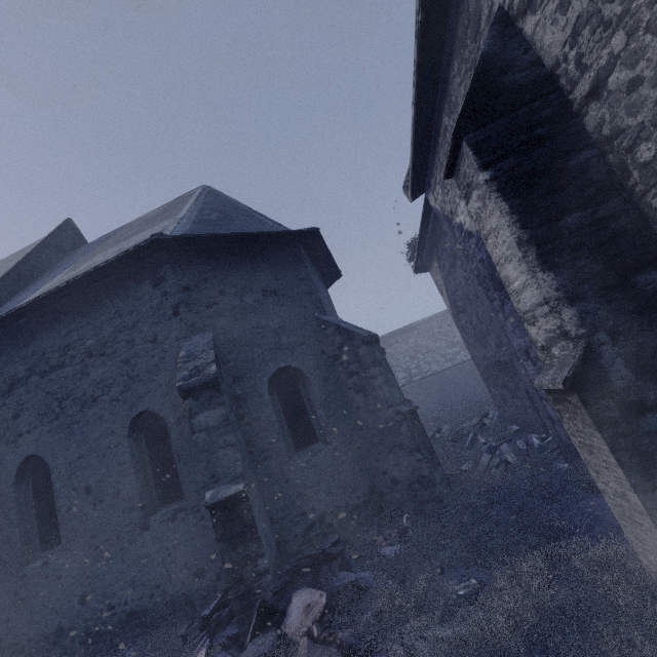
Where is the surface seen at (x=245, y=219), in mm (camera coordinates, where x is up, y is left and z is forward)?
(3136, 2370, 9422)

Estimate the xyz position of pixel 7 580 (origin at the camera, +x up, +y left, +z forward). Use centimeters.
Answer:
(-513, 653, 669)

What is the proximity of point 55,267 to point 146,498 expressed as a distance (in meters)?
9.20

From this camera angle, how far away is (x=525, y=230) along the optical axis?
117 inches

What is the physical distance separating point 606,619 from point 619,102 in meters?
4.10

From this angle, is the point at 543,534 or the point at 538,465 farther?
the point at 538,465

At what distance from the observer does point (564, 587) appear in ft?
11.1

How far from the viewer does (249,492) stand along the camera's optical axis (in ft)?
17.1

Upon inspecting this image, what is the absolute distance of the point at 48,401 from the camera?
7258 millimetres

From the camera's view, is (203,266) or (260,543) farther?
(203,266)

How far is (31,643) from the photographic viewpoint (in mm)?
6352

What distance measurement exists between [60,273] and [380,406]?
10.00 m

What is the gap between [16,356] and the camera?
7660mm

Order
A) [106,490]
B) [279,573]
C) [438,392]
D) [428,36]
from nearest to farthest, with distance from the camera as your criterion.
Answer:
[428,36] < [279,573] < [106,490] < [438,392]

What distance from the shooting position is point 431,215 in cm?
1048

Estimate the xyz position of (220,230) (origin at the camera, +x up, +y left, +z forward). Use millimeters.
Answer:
(2497, 2759, 8367)

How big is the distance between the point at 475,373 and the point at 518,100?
3048 cm

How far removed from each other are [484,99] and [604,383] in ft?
9.31

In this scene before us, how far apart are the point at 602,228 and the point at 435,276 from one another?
1054 centimetres

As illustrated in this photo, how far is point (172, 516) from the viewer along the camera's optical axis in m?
6.21

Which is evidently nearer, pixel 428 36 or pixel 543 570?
pixel 543 570

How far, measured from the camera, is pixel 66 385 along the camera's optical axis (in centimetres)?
724

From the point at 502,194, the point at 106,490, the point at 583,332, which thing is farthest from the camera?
the point at 106,490
